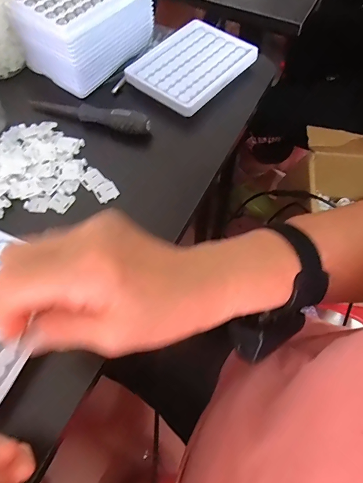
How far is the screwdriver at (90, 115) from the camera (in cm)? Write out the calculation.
Opposite edges: (30, 101), (150, 127)
Real span parallel to the image plane ≈ 13.2 cm
Span in pixels = sqrt((150 - 30)^2 + (127 - 101)^2) = 123 px
Focal length ≈ 340 px
Depth = focal length * real span / span in pixels = 340 * 13.2 / 123 = 36.5 cm
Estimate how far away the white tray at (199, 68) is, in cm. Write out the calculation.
Opposite edges: (124, 77), (257, 49)
Real span parallel to the image plane ≈ 15.6 cm
Span in pixels = sqrt((257 - 124)^2 + (77 - 49)^2) = 136 px
Depth = focal length * real span / span in pixels = 340 * 15.6 / 136 = 39.0 cm
